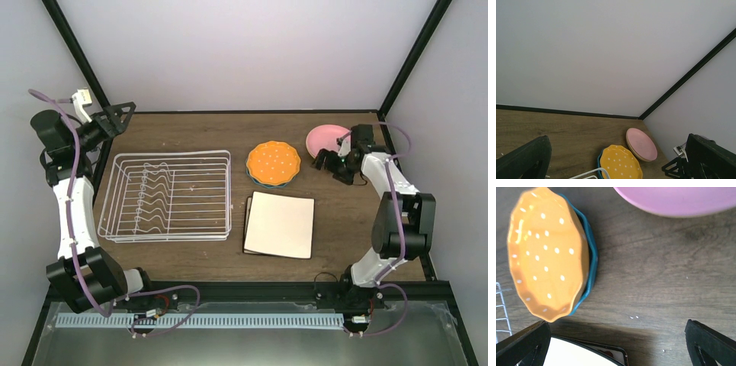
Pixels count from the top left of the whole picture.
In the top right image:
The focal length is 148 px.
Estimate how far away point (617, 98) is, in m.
0.806
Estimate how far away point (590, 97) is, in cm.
69.5
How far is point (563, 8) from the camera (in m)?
0.384
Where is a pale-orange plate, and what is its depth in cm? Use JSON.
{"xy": [635, 149], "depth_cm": 74.4}
